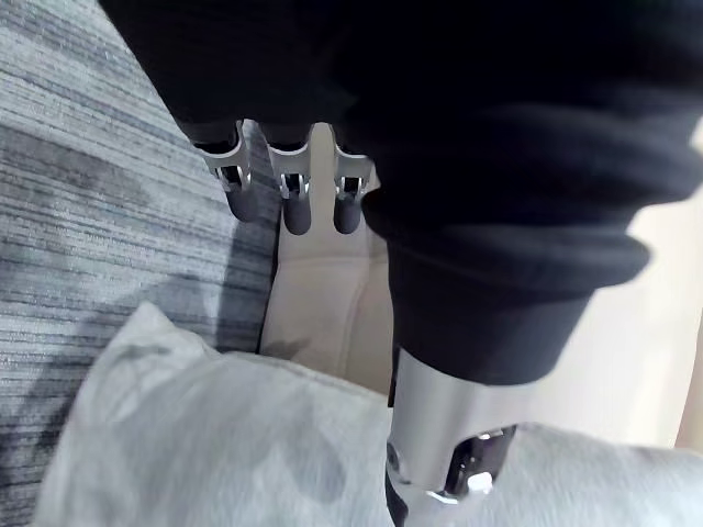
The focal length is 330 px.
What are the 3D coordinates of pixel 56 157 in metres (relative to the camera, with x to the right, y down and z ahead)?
(-0.293, -0.112, 0.318)

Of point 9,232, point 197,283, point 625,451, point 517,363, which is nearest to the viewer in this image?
point 517,363

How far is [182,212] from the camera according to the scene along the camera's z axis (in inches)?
15.59

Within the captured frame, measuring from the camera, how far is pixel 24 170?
30.3 centimetres

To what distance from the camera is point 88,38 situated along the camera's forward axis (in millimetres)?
332

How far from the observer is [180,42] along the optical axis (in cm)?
6.0

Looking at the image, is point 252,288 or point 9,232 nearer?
point 9,232

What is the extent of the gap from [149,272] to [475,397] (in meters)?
0.405

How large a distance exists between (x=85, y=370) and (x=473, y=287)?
1.389ft

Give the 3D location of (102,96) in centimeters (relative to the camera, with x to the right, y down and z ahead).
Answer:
(-26.6, -18.4, 34.2)

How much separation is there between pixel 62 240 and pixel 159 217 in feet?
0.293

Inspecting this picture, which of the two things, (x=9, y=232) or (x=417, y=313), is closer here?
(x=417, y=313)

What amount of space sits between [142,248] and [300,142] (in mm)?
311

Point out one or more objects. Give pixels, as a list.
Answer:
- cushion (221, 440)

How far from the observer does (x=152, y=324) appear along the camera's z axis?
1.151 feet

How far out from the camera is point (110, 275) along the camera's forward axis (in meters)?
0.349

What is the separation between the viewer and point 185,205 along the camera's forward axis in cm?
39.8

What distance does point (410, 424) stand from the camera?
73 millimetres
